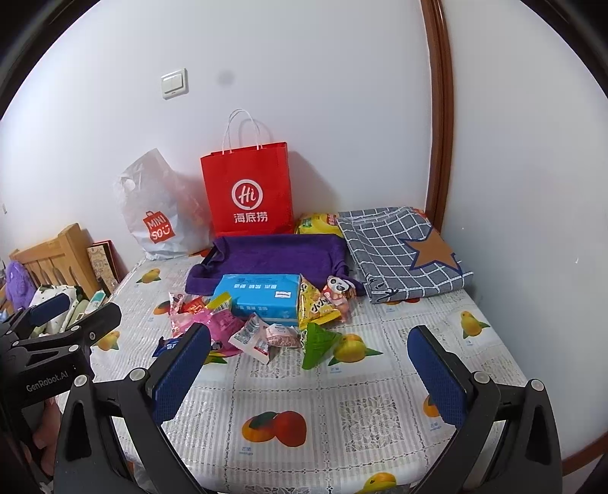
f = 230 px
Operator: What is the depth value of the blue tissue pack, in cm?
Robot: 38.2
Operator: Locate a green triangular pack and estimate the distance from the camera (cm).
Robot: (318,344), 32.2 cm
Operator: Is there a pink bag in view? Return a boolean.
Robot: true
